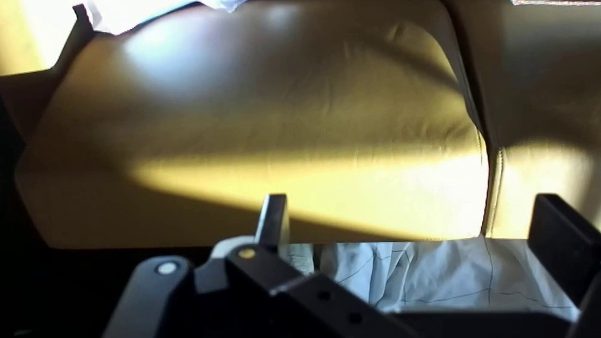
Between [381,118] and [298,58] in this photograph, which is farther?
[298,58]

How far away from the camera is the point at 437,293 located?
2.628ft

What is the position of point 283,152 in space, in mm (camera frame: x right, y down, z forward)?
(-20, -19, 528)

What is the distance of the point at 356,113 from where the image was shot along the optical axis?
0.54m

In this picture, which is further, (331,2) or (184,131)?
(331,2)

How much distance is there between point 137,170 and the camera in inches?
21.83

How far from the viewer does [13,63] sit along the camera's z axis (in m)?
0.67

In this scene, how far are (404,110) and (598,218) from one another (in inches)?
10.56

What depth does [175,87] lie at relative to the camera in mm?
613

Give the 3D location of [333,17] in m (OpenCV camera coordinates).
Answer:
(0.051, -0.231, 0.682)

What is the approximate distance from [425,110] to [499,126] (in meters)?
0.09

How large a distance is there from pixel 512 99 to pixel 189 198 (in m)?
0.41

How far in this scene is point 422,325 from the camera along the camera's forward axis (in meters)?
0.09

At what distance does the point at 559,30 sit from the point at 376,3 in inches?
10.60

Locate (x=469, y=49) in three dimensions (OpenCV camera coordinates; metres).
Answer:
(0.234, -0.165, 0.608)

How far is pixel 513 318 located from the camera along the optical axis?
93mm

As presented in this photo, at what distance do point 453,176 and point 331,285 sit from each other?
447 millimetres

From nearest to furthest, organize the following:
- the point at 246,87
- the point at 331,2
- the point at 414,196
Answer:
the point at 414,196, the point at 246,87, the point at 331,2

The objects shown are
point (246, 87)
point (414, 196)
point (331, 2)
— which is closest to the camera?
point (414, 196)

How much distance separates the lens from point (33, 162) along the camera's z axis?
1.930 feet

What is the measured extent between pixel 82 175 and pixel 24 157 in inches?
3.72

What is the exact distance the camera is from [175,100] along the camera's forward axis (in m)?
0.60

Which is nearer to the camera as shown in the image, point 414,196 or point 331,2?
point 414,196
